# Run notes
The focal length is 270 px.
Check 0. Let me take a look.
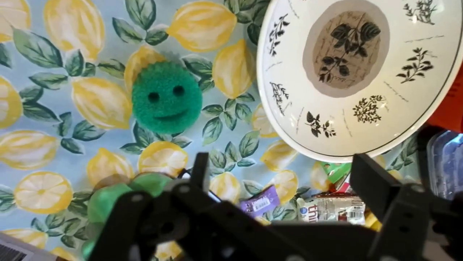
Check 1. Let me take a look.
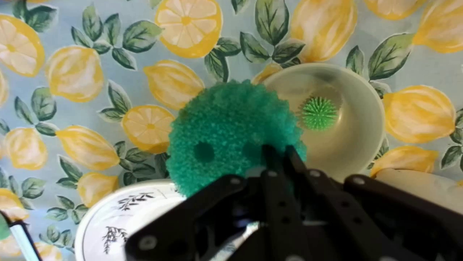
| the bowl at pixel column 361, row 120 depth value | 30 cm |
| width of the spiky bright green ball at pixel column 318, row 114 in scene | 4 cm |
